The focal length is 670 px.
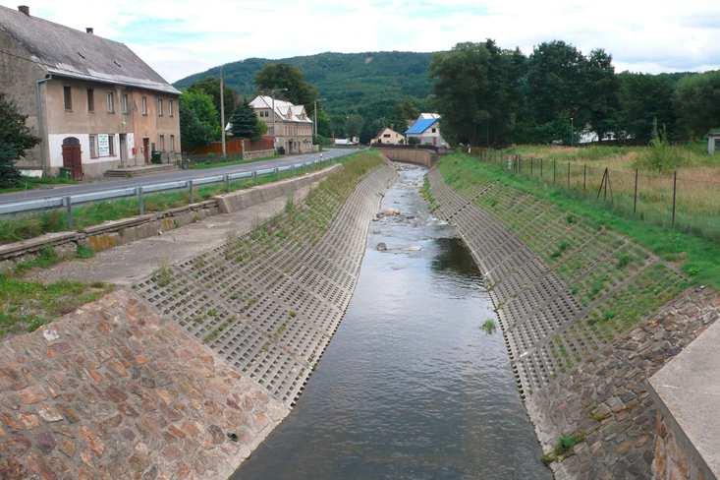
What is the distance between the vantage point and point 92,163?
153 ft

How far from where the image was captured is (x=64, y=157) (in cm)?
4300

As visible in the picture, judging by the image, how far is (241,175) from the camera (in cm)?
3544

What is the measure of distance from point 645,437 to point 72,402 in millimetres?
9486

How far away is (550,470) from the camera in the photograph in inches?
495

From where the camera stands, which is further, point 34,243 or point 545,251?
point 545,251

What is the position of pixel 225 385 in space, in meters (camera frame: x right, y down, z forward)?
(-2.90, 3.13, 14.40)

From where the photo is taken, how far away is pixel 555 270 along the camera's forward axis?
22812 millimetres

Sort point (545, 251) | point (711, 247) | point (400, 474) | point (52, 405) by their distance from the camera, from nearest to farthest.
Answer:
point (52, 405) < point (400, 474) < point (711, 247) < point (545, 251)

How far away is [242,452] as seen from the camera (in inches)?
512

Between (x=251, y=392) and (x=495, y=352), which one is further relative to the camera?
(x=495, y=352)

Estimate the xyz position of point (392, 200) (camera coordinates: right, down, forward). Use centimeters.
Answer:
(278, -341, 5722)

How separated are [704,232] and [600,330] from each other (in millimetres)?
5303

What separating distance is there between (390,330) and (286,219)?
33.7 feet

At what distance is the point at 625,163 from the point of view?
1713 inches

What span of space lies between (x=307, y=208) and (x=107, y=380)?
76.4 feet

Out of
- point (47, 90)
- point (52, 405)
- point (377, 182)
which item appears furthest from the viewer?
point (377, 182)

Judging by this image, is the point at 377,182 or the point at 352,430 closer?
the point at 352,430

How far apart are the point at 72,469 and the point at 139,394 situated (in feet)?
8.27

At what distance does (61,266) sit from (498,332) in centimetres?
1268

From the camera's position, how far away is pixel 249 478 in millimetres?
12281

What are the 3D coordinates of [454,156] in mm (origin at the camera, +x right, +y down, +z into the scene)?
(11040, -9718, 78125)

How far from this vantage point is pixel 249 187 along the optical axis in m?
33.8
